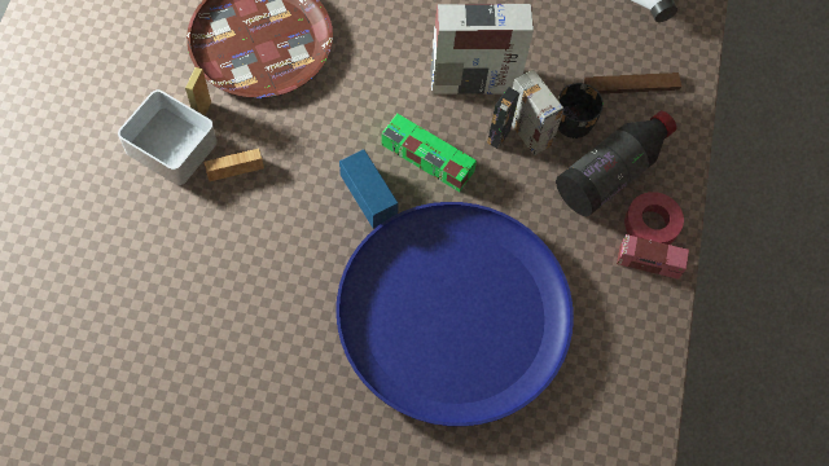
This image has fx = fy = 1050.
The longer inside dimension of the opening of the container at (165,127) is 8 cm.
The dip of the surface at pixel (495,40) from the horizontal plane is 90 deg.
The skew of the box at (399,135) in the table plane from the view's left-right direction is 33 deg.
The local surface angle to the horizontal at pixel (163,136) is 0 deg.
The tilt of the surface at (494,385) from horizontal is 0 deg.
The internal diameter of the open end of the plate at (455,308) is 25 cm.
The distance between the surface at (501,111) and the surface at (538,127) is 5 cm.
